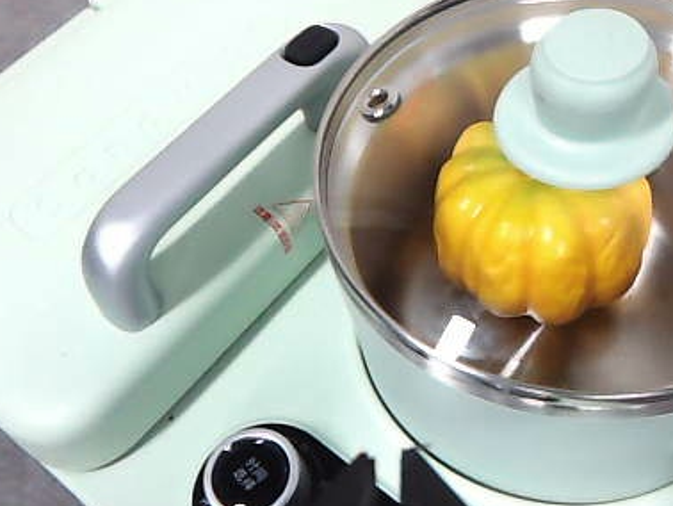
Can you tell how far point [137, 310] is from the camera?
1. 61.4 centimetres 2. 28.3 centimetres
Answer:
2
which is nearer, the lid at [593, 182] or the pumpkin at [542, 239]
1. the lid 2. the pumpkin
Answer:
1
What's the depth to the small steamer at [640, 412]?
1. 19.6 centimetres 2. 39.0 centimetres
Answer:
1
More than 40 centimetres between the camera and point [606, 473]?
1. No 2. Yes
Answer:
1
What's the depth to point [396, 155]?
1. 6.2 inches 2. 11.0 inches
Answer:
2
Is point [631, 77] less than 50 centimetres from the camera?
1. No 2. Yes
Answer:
2
